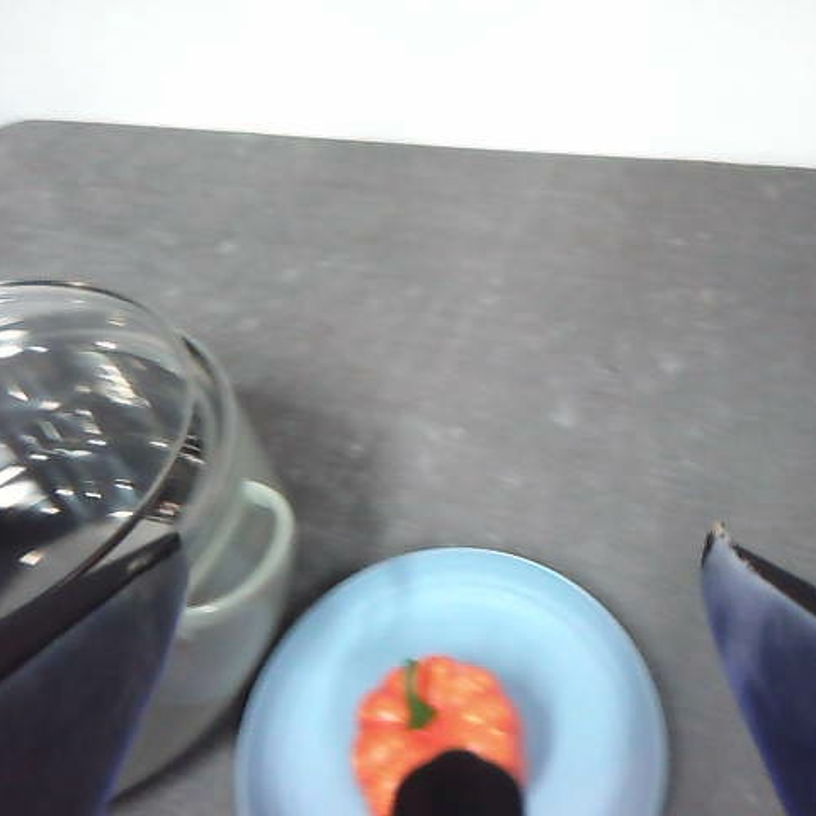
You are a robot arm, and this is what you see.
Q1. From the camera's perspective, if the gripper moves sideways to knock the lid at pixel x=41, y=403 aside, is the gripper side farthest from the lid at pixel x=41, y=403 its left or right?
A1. Right

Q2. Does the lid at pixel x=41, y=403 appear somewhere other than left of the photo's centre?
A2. No

